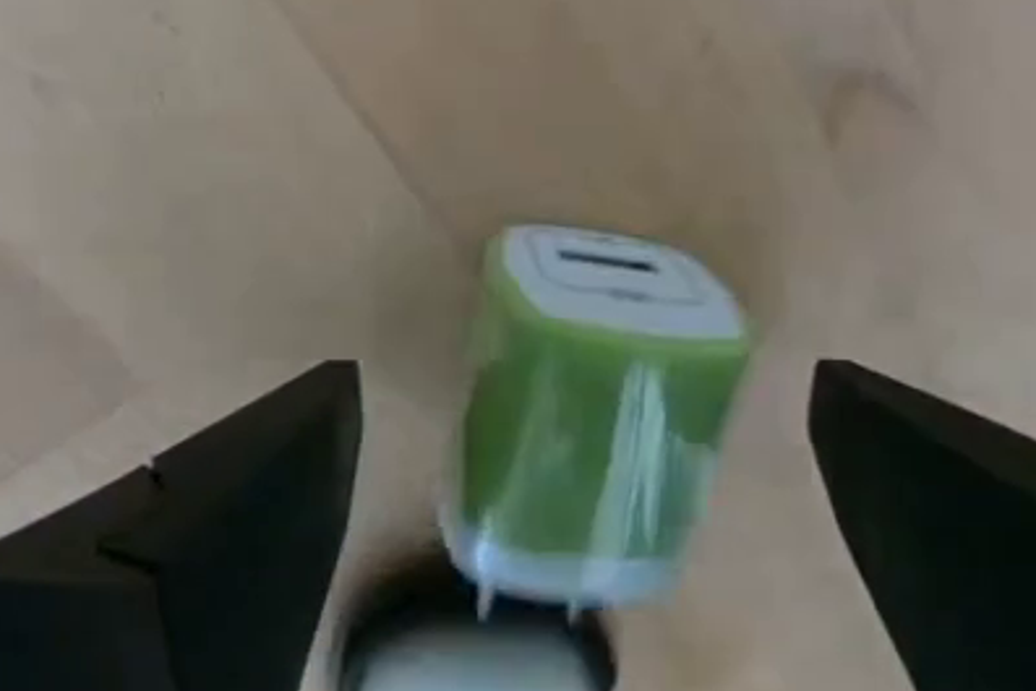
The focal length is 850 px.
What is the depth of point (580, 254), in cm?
10.6
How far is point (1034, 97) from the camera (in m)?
0.111
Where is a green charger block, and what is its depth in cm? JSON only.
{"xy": [611, 327], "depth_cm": 9.1}
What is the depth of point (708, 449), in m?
0.098
